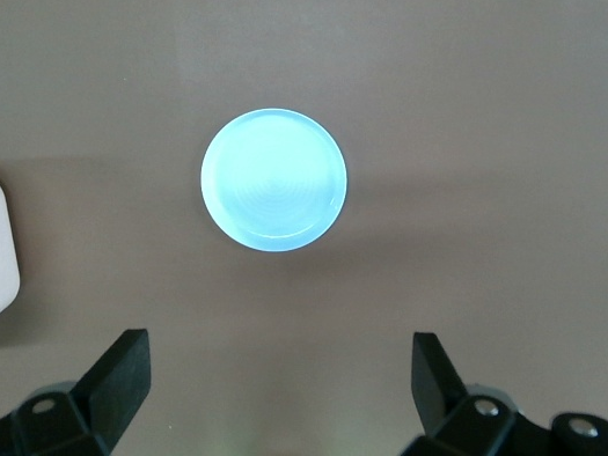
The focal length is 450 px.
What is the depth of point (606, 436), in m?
0.09
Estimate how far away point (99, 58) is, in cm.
55.5
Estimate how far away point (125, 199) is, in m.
0.59
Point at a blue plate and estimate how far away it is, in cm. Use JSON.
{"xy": [272, 166], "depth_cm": 57.6}
